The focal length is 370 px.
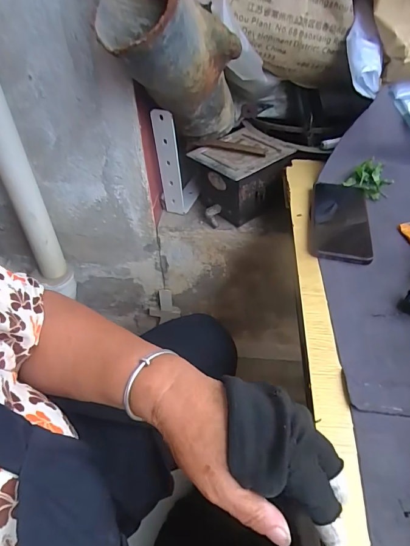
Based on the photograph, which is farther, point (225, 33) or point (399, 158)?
point (399, 158)

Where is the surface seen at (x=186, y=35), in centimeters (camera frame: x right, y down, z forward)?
(-2.1, -27.3, 42.6)

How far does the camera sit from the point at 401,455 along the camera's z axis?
30.9 cm

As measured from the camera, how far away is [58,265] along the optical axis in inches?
28.20

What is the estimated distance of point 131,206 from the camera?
649 mm

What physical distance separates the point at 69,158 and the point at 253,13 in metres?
0.352

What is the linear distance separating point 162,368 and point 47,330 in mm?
112

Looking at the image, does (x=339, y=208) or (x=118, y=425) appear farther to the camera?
(x=339, y=208)

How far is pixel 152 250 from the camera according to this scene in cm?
71.7

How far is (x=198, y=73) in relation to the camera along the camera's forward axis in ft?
1.569

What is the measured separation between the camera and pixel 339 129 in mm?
629

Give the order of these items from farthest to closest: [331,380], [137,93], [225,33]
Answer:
[137,93], [225,33], [331,380]

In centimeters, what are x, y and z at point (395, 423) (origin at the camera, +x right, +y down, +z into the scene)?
(16.8, 13.3, 32.7)

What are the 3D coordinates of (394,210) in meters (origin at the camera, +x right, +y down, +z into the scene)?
(0.274, -0.090, 0.536)

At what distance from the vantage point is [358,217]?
0.765 metres

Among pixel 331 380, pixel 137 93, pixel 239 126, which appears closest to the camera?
pixel 331 380

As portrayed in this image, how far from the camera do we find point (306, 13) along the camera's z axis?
1.799 ft

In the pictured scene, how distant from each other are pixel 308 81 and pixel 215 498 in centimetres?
67.1

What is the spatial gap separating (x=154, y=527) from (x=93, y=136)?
2.084 feet

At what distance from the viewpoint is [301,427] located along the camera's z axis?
247 millimetres

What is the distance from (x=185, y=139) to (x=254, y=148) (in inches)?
4.97

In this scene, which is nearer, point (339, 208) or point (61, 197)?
point (61, 197)

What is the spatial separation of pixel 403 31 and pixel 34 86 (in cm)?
54.2
